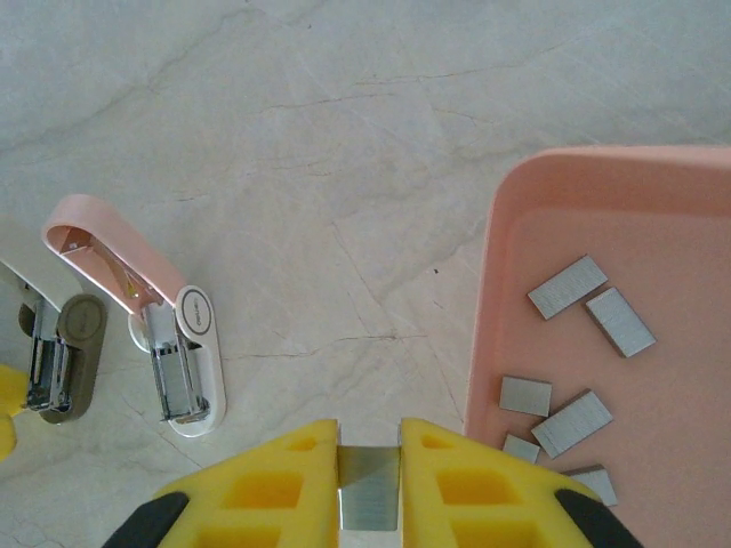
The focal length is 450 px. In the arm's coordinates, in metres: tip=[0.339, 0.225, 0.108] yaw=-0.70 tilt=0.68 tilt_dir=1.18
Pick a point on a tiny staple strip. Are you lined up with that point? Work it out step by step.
Tiny staple strip: pixel (369, 489)
Going straight down, the gripper lands at: (368, 444)
Gap right in the image ≈ -0.001 m
Gap up in the image ≈ -0.010 m
Image right, in the arm's axes = (cos(yaw), sin(yaw)) = (cos(-0.70), sin(-0.70)) = (0.765, -0.644)
Image up, in the arm's axes = (-sin(yaw), cos(yaw)) = (0.644, 0.765)
Move = gap right * image right + gap up * image up = -0.001 * (0.765, -0.644) + (-0.010) * (0.644, 0.765) = (-0.007, -0.007) m
Goal = tip + move = (0.339, 0.225) + (-0.007, -0.007) = (0.332, 0.218) m
Length of the move = sqrt((-0.007)^2 + (-0.007)^2) = 0.010 m
Lined up (within 0.02 m)? 0.010 < 0.02, so yes
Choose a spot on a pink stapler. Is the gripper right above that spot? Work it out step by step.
Pink stapler: pixel (137, 274)
Going straight down, the gripper lands at: (368, 444)
Gap right in the image ≈ -0.107 m
Gap up in the image ≈ 0.051 m
Image right, in the arm's axes = (cos(yaw), sin(yaw)) = (cos(-0.70), sin(-0.70)) = (0.765, -0.644)
Image up, in the arm's axes = (-sin(yaw), cos(yaw)) = (0.644, 0.765)
Move = gap right * image right + gap up * image up = -0.107 * (0.765, -0.644) + 0.051 * (0.644, 0.765) = (-0.049, 0.108) m
Goal = tip + move = (0.339, 0.225) + (-0.049, 0.108) = (0.290, 0.333) m
Length of the move = sqrt((-0.049)^2 + 0.108^2) = 0.119 m
Lined up (within 0.02 m)? 0.119 >= 0.02, so no
